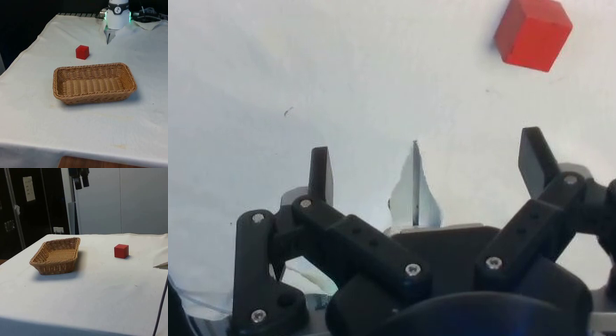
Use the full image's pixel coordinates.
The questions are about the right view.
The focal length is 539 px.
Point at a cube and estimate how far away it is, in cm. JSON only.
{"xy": [532, 33], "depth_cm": 49.9}
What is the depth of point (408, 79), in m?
0.593
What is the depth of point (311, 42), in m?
0.559
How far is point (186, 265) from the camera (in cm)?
83.2
